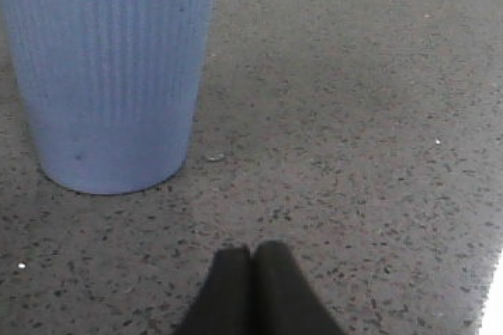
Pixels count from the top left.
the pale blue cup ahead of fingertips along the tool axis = 10.6 cm
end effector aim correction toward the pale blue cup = Left by 4.6 cm, then up by 2.3 cm
